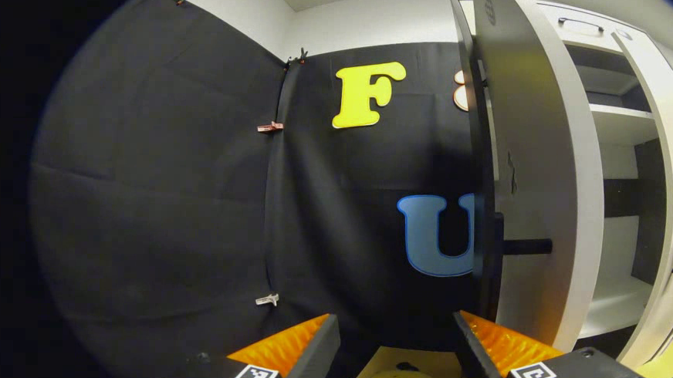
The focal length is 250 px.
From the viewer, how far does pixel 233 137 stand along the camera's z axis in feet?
2.680

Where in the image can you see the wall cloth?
[164,183]

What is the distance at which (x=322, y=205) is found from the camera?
35.34 inches

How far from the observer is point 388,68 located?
946mm

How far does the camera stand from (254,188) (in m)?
0.874

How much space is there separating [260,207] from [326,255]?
315 mm

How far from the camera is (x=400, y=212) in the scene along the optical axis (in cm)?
83.6

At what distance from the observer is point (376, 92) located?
3.087 ft

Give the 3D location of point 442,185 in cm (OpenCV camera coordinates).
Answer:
(36.6, -1.6, 80.0)

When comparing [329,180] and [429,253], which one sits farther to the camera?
[329,180]

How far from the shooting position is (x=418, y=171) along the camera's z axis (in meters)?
0.837

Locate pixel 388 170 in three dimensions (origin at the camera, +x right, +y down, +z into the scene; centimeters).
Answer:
(18.5, -7.5, 87.0)

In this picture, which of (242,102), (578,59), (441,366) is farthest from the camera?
(242,102)

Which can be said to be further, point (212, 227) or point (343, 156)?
point (343, 156)

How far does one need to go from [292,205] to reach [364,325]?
57.4 centimetres

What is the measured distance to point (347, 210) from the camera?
2.884 ft

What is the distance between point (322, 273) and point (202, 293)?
1.443 feet

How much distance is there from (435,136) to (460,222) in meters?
0.368
